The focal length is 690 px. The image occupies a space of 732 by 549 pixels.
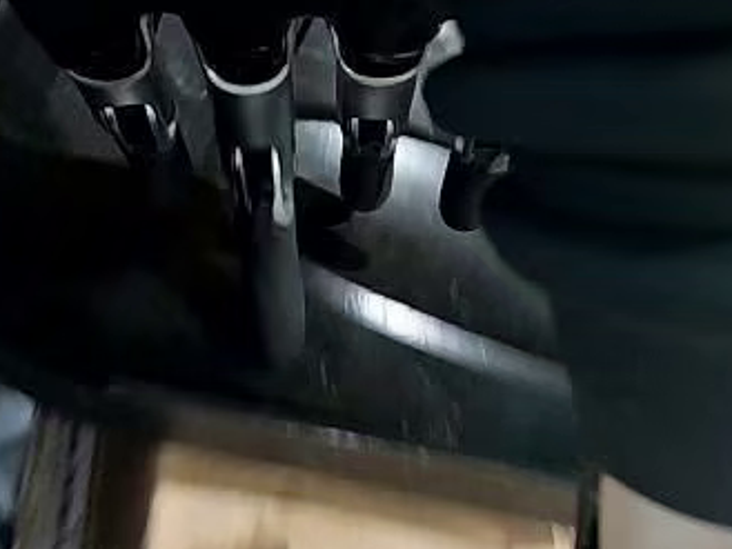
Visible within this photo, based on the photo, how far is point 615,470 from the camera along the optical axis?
74 millimetres

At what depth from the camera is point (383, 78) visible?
14.2cm

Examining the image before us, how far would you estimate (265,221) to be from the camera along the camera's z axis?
0.155 metres

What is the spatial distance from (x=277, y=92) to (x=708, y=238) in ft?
0.318

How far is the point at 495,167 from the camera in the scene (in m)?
0.162

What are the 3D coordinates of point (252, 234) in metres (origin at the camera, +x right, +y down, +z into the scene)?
(-0.026, -0.009, 0.157)

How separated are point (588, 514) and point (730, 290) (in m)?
0.048

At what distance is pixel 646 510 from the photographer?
0.239ft

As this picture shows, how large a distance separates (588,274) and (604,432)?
0.019m

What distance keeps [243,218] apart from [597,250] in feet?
0.338

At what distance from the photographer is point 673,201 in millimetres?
59

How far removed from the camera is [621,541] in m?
0.077

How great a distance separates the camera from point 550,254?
0.067 metres

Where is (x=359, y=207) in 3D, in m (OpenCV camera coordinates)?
(-0.002, -0.016, 0.178)

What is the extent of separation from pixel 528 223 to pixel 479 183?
9.7 centimetres

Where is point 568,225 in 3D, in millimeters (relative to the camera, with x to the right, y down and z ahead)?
(18, -4, 66)

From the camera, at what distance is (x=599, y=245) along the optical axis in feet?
0.209
